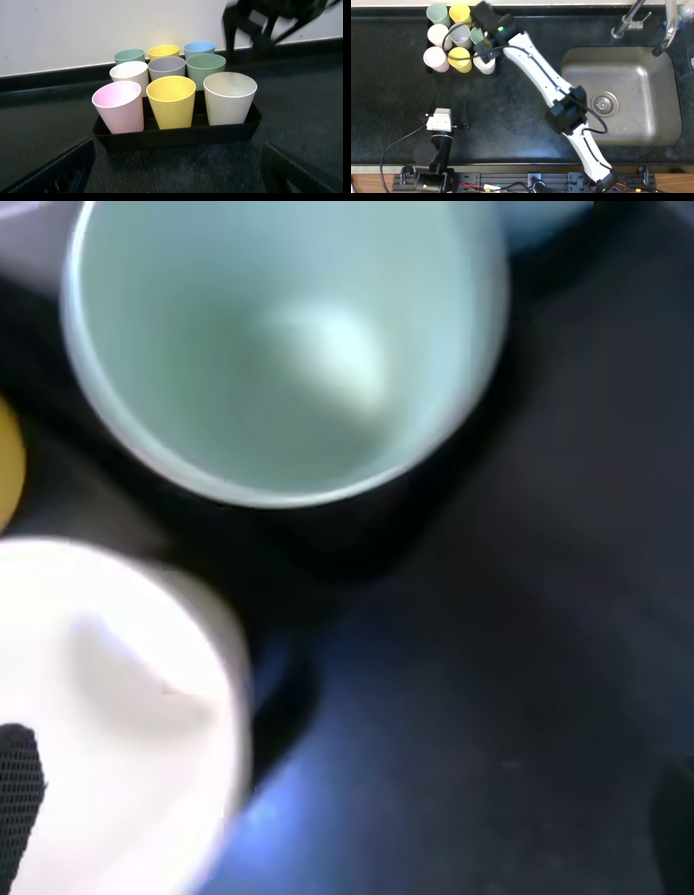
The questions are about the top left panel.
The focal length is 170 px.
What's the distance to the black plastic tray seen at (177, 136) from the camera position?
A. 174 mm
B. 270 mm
B.

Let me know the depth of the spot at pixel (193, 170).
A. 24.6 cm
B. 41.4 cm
A.

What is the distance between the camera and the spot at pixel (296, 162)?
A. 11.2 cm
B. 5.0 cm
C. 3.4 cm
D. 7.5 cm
D.

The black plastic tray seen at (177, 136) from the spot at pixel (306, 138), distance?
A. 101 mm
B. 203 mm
B.

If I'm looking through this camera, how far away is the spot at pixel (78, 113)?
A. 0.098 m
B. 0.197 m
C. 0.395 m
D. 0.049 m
C.

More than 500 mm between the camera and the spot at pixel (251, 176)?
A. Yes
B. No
B.

